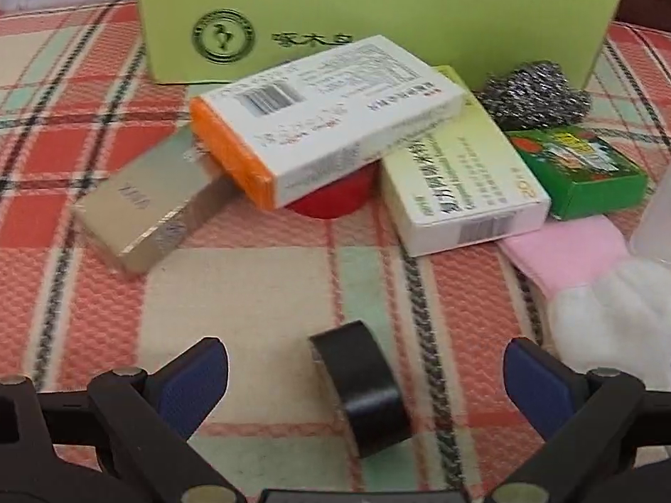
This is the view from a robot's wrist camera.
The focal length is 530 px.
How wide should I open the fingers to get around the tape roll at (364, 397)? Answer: 2.0 centimeters
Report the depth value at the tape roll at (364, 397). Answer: 15.9 centimeters
